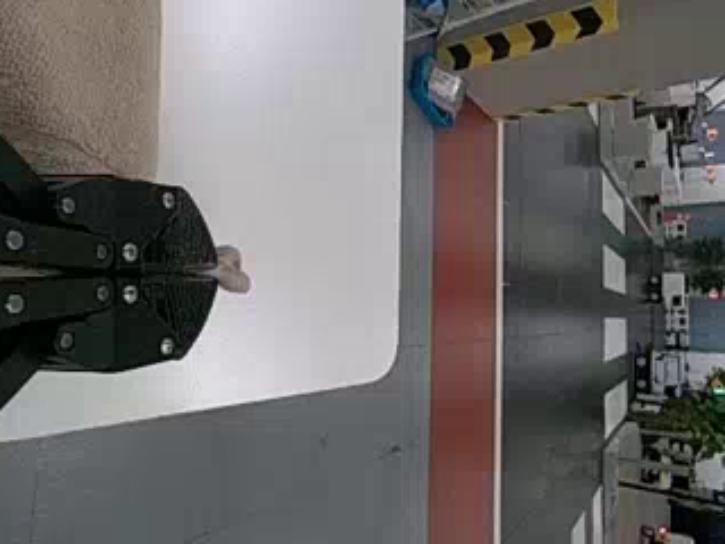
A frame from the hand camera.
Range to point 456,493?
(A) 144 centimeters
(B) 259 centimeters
(B) 259 centimeters
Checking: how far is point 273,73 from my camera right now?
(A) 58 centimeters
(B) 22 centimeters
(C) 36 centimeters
(C) 36 centimeters
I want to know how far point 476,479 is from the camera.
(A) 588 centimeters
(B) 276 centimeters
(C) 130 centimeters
(B) 276 centimeters
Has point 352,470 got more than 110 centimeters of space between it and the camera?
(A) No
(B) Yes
(B) Yes
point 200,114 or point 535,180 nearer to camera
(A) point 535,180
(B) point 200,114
(B) point 200,114
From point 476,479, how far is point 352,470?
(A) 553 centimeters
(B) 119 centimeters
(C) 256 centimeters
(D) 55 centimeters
(B) 119 centimeters
